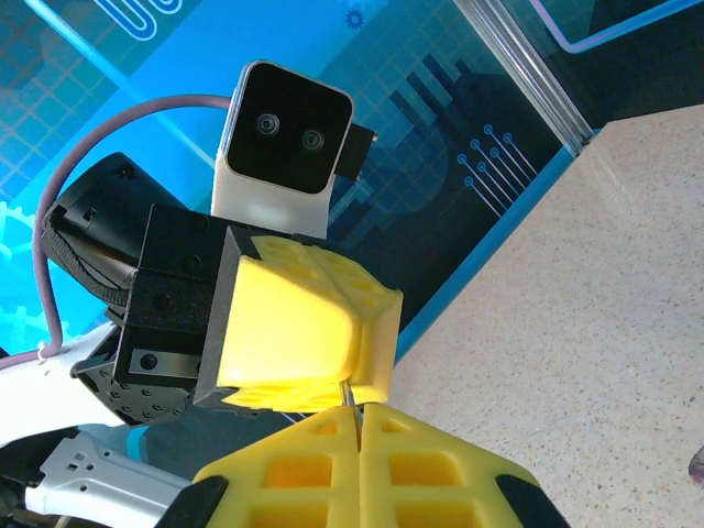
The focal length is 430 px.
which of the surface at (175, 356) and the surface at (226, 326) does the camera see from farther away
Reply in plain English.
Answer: Of the pair the surface at (175, 356) and the surface at (226, 326), the one farther out is the surface at (175, 356).
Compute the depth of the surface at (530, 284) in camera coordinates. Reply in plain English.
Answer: In camera coordinates, the surface at (530, 284) has a depth of 0.606 m.
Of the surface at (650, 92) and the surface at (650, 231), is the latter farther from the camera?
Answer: No
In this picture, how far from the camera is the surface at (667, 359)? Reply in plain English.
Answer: The range from the camera to the surface at (667, 359) is 0.390 m.
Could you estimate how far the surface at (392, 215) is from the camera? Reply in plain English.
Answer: Looking through the camera, the surface at (392, 215) is about 0.769 m away.
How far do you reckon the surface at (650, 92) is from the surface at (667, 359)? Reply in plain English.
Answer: The Euclidean distance from the surface at (650, 92) to the surface at (667, 359) measures 0.465 m.
